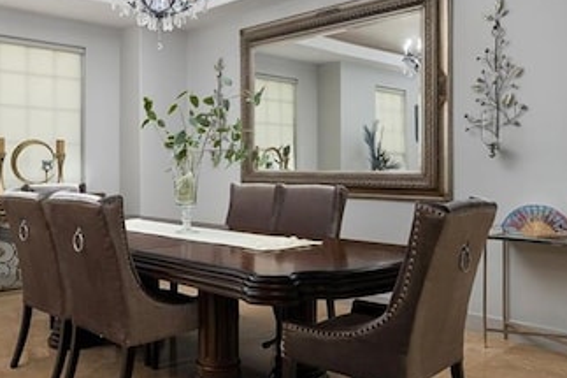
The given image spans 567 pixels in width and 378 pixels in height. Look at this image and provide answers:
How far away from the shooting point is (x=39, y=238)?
2799 mm

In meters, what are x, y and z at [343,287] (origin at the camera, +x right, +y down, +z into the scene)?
(0.21, 0.36, 2.18)

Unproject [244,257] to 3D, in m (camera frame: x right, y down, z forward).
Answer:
(-0.17, 0.29, 2.48)

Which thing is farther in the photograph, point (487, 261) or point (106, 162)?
point (106, 162)

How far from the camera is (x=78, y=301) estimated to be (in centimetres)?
262

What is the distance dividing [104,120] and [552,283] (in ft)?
14.3

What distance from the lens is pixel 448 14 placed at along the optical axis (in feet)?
13.3

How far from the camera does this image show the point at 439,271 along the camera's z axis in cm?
198

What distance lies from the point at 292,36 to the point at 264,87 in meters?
0.56

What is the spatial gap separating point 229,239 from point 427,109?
6.36 ft

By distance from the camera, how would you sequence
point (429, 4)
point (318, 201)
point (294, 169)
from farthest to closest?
1. point (294, 169)
2. point (429, 4)
3. point (318, 201)

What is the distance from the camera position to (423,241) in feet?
6.26

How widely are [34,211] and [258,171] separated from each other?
2.90 m

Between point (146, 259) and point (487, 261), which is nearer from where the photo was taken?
point (146, 259)

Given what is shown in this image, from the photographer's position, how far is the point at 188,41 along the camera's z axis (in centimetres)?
625

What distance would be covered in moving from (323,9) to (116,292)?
3.27m

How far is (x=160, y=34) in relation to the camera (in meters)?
5.90

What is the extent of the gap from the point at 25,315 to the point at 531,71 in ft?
11.0

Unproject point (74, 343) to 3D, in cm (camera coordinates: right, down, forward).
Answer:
(-99, 73, 272)

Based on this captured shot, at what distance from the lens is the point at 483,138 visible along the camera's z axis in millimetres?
3958

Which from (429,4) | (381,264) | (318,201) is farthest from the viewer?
(429,4)

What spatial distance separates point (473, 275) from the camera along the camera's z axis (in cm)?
225

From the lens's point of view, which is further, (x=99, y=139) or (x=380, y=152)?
(x=99, y=139)
